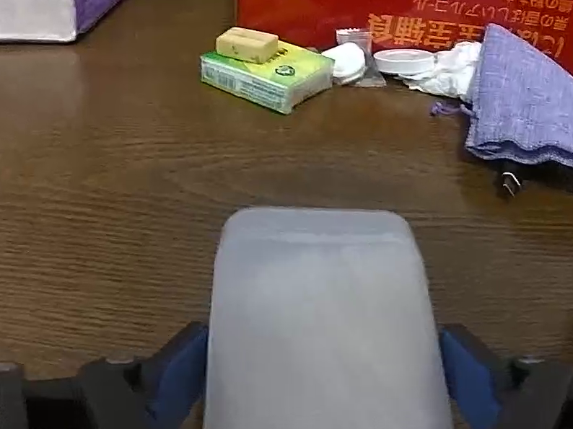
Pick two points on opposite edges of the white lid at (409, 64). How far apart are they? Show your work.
Physical size ~ 3.8 cm
Opposite edges: (375, 64), (434, 64)
Size in pixels = 434 - 375 = 59 px
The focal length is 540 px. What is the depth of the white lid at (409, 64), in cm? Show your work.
Depth = focal length * physical size / size in pixels = 540 * 3.8 / 59 = 34.8 cm
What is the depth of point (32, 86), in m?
0.305
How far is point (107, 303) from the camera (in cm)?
18.6
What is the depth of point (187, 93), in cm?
30.9
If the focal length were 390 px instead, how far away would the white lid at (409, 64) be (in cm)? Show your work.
Depth = focal length * physical size / size in pixels = 390 * 3.8 / 59 = 25.1 cm
